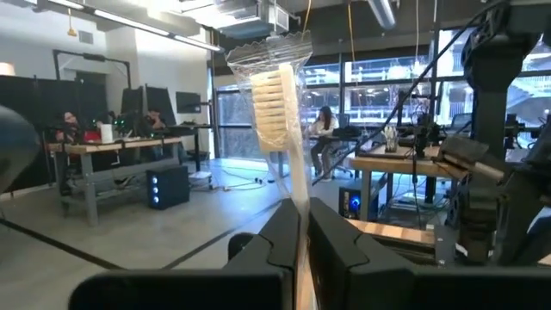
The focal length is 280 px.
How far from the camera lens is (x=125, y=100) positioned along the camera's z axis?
3.713m

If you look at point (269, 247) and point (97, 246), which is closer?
point (269, 247)

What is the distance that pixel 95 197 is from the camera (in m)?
3.112

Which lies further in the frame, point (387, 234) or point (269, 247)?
point (387, 234)

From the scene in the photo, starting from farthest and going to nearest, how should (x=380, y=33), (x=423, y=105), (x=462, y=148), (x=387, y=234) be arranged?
(x=380, y=33) → (x=423, y=105) → (x=387, y=234) → (x=462, y=148)

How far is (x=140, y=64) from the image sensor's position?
14.297 ft

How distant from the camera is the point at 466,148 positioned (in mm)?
254

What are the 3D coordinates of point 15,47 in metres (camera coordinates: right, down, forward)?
(-3.198, -1.346, 3.382)

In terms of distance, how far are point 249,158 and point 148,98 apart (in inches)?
85.50

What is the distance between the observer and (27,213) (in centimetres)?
332.1

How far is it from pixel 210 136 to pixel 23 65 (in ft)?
9.563

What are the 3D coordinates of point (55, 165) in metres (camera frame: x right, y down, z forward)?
(-2.544, 0.092, 3.162)

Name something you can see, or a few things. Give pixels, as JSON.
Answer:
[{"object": "clear wrapper", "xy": [275, 95]}]

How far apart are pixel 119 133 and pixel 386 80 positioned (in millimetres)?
3810

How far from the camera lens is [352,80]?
14.812ft

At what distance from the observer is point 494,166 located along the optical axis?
251mm

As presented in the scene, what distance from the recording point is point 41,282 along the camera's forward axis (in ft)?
6.392

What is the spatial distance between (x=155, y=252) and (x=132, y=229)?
65.2cm
